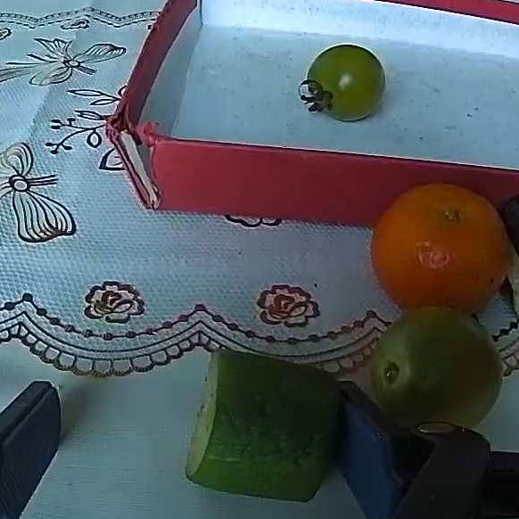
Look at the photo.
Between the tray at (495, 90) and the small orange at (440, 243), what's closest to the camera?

the small orange

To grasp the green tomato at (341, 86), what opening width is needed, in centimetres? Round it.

3 centimetres

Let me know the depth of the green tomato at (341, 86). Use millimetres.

274 millimetres

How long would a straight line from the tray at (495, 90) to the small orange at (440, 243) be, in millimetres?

183 millimetres

